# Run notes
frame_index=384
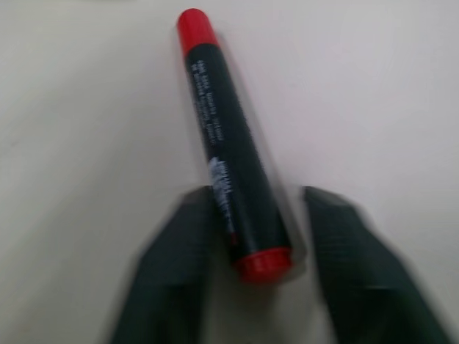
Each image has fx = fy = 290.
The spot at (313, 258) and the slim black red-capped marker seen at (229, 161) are 3.8 centimetres apart.
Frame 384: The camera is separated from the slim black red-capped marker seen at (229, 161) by 9.2 centimetres.
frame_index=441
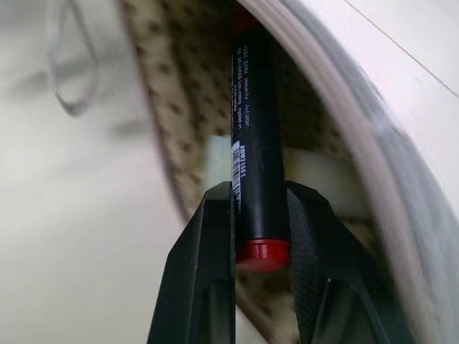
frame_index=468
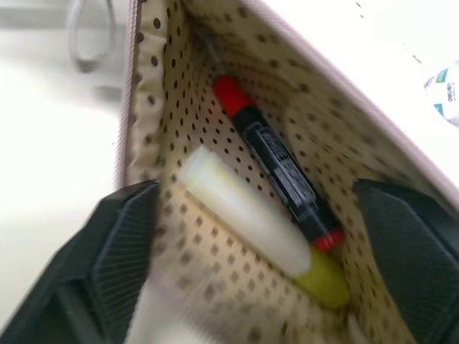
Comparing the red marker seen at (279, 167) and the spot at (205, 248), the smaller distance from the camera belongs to the spot at (205, 248).
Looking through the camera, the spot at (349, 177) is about 11.1 centimetres away.
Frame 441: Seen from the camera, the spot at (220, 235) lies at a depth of 6.8 centimetres.
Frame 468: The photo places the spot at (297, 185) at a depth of 13.7 centimetres.
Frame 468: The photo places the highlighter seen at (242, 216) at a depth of 13.0 centimetres.
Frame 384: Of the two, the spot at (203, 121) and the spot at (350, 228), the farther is the spot at (203, 121).
